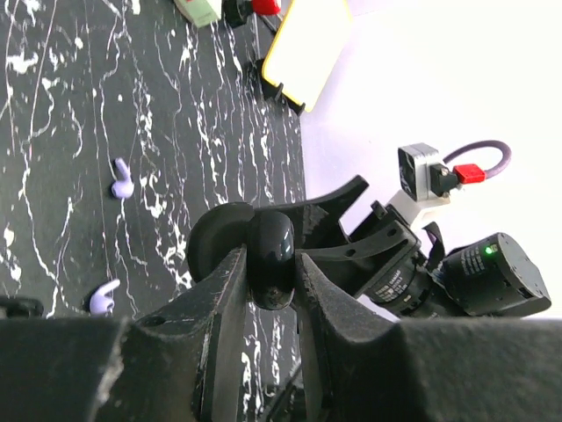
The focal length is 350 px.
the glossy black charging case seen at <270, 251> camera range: 0.14 m
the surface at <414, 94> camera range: 0.76 m
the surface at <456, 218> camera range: 0.74 m
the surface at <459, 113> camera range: 0.73 m
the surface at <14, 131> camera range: 0.21 m
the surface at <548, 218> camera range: 0.67 m
